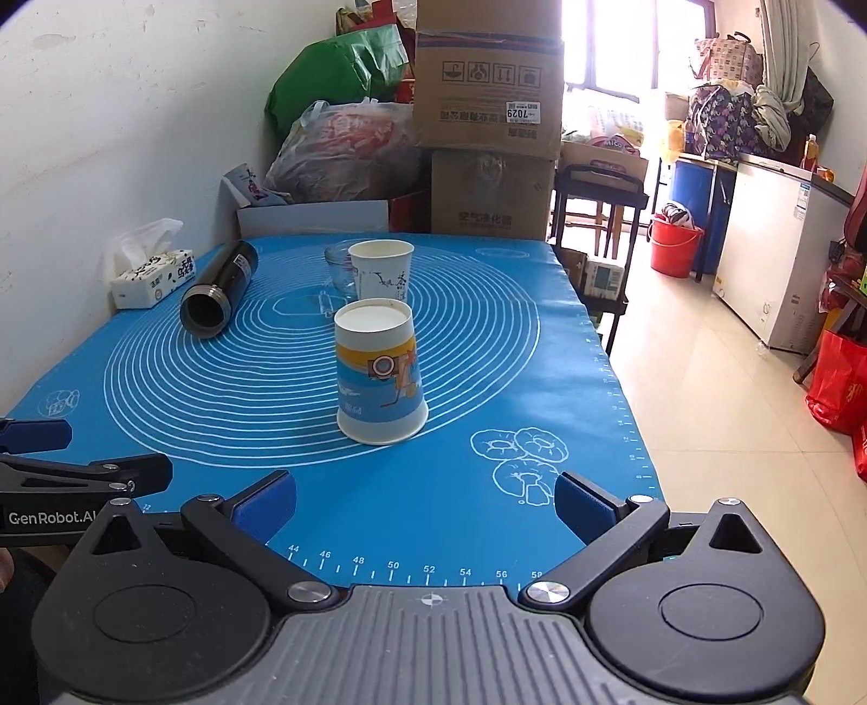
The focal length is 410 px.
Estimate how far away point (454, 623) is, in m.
0.051
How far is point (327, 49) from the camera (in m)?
0.675
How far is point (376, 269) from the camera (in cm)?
39.5
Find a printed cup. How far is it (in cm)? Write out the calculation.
Pixel: (383, 407)
Edge pixels: (379, 298), (383, 444)
Size in the image = sqrt((383 - 379)^2 + (444 - 298)^2) = 146 px
Real size: about 10.1 cm
Depth = focal length * real size / size in the image = 410 * 10.1 / 146 = 28.4 cm
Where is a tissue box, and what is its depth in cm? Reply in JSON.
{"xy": [146, 284], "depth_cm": 47.4}
